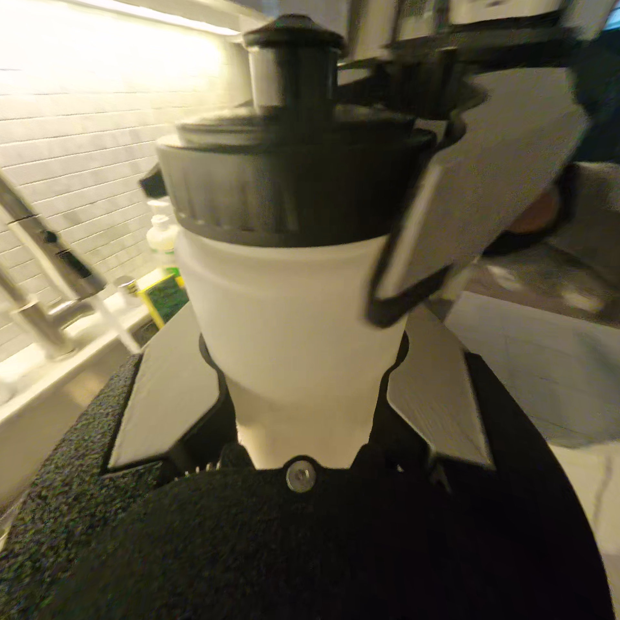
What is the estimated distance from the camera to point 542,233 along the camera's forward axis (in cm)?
15.6

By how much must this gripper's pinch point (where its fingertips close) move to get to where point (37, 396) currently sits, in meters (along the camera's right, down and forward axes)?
(-0.443, 0.156, 0.271)

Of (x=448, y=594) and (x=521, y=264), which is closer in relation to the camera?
(x=448, y=594)

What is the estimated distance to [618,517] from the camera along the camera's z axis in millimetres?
345

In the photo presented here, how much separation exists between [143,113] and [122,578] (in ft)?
2.54

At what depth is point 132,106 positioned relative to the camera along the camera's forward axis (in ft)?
1.77

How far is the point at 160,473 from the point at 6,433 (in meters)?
0.58

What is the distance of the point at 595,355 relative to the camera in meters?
1.67

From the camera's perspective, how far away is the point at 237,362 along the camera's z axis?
73 millimetres

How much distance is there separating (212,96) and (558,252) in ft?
2.89

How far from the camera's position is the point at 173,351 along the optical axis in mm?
87

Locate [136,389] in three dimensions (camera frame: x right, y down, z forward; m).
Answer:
(-0.049, 0.023, 0.074)

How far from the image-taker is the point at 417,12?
2.254 feet

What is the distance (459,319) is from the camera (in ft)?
6.21

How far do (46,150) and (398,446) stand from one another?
0.67 metres

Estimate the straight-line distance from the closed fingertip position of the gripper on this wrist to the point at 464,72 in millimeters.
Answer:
108

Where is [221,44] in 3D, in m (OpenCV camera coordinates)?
(-0.235, -0.702, 0.686)

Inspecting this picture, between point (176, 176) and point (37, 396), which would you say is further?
point (37, 396)

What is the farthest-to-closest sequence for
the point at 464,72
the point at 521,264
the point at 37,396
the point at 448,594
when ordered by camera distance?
1. the point at 37,396
2. the point at 521,264
3. the point at 464,72
4. the point at 448,594

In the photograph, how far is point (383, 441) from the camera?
76 millimetres

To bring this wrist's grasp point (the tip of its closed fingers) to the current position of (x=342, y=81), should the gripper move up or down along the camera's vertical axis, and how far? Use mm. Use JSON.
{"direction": "up", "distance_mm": 73}

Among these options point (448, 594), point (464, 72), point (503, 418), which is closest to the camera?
point (448, 594)

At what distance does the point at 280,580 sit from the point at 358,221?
0.199 ft

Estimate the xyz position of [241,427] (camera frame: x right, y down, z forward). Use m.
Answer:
(-0.026, 0.044, 0.098)

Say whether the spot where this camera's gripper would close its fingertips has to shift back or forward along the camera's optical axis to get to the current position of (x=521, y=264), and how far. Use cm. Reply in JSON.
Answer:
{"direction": "forward", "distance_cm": 3.2}

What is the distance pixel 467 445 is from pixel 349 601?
0.133ft

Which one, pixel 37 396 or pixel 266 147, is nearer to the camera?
pixel 266 147
